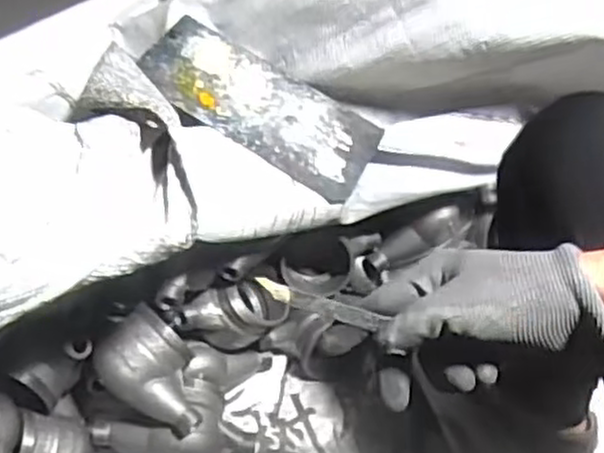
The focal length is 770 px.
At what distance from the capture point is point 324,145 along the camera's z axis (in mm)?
715

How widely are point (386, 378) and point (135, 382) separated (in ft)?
1.08

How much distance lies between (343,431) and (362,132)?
29.7 cm

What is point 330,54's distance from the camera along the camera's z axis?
0.73 metres

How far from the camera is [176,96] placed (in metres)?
0.69

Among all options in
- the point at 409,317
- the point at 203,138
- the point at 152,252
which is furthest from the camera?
the point at 203,138

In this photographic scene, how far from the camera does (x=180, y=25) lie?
738 millimetres

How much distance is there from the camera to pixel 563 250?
410 millimetres

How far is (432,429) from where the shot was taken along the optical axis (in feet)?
2.50

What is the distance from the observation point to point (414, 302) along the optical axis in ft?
1.42

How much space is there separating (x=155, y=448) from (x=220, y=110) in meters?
0.33

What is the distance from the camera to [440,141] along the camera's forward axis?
2.450 ft

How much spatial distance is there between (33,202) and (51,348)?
0.814ft

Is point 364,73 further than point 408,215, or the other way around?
point 408,215

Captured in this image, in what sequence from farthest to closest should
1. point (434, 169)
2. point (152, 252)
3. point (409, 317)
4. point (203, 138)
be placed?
point (434, 169) > point (203, 138) > point (152, 252) > point (409, 317)

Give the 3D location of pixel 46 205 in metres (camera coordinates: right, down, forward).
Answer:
(-0.169, -0.014, 0.502)

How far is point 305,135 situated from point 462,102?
0.15 metres

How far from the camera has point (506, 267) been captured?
0.41m

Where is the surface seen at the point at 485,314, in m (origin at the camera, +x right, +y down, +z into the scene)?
(0.094, 0.045, 0.399)

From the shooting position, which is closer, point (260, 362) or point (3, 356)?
point (3, 356)

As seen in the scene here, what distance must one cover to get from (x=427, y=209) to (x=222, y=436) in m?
0.31

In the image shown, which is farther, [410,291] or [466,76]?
[466,76]

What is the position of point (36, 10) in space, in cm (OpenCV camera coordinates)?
(-48.9, -39.8, 139.6)
